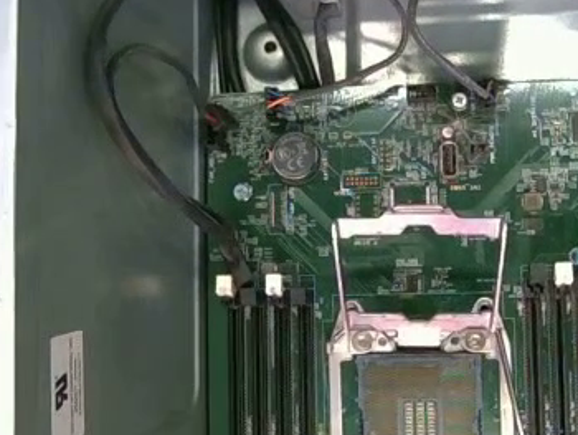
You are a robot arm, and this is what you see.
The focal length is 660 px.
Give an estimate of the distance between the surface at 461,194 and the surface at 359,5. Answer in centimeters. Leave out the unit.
10.1
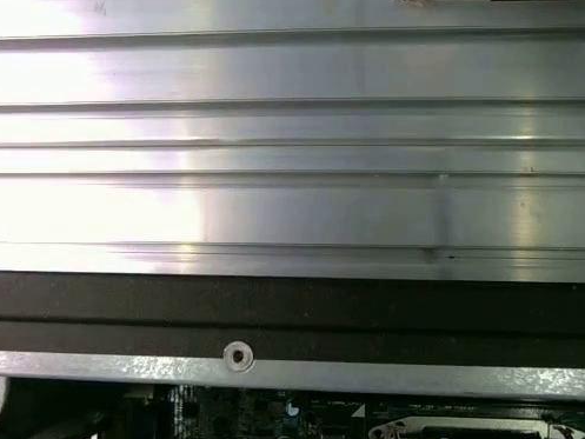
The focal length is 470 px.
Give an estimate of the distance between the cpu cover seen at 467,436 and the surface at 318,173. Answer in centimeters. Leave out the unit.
15.3
